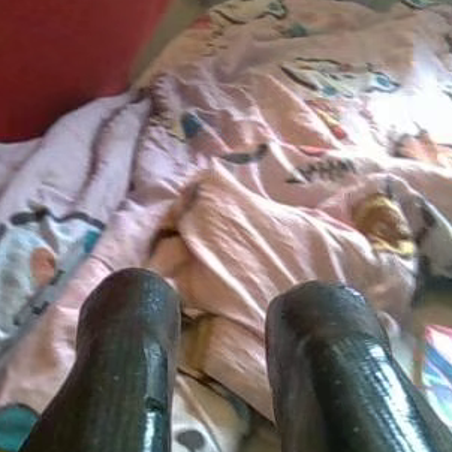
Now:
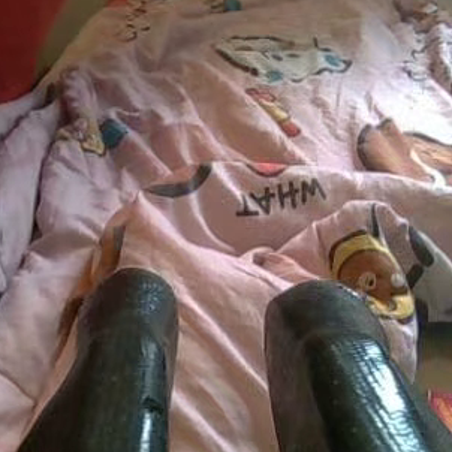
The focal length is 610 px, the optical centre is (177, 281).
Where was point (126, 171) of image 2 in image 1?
[200, 154]
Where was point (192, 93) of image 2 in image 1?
[258, 100]
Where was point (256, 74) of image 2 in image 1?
[314, 89]
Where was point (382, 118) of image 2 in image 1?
[419, 130]
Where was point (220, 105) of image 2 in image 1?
[281, 110]
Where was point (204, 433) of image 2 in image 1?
[249, 306]
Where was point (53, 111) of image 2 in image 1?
[145, 105]
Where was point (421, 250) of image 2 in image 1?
[427, 216]
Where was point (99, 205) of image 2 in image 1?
[180, 173]
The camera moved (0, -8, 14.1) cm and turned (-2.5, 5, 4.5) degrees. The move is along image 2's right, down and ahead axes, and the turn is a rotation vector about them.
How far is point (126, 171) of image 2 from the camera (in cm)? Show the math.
Match in image 1: (200, 154)
Lens distortion: small
With the camera's turn undone = (200, 154) rotated by (2.5, -5, -4.5) degrees = (136, 126)
Parallax in y = 126 - 171 = -45 px
Pixels from centre = 126 - 281 = -155 px
Depth = (focal length * move down - pixels from centre * move ahead) / parallax = (610 * (-8) - (-155) * 14.1) / (-45) = (-4880 - (-2185.5)) / (-45) = -2694.5 / (-45) = 59.9 cm
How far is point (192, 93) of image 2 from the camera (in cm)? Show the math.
Match in image 1: (258, 100)
Lens distortion: small
With the camera's turn undone = (258, 100) rotated by (2.5, -5, -4.5) degrees = (190, 68)
Parallax in y = 68 - 93 = -25 px
Pixels from centre = 68 - 281 = -213 px
Depth = (focal length * move down - pixels from centre * move ahead) / parallax = (610 * (-8) - (-213) * 14.1) / (-25) = (-4880 - (-3003.3)) / (-25) = -1876.7 / (-25) = 75.1 cm
